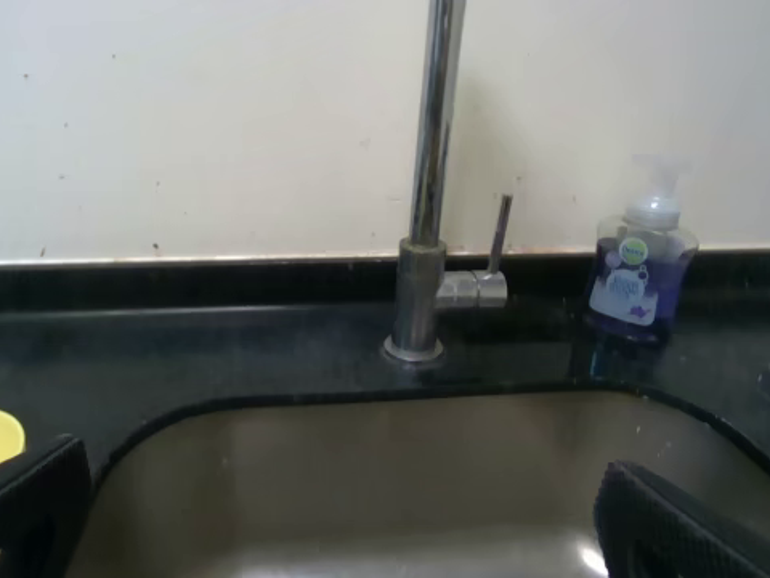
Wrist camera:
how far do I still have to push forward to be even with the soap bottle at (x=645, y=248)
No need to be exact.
approximately 35 cm
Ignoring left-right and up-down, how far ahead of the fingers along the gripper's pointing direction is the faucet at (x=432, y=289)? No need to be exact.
approximately 29 cm
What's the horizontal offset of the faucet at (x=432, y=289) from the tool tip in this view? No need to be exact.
6 cm to the right
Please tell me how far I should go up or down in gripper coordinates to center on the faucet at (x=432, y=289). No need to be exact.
12 cm down
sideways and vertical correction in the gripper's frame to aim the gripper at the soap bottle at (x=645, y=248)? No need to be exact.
25 cm to the right, then 10 cm down
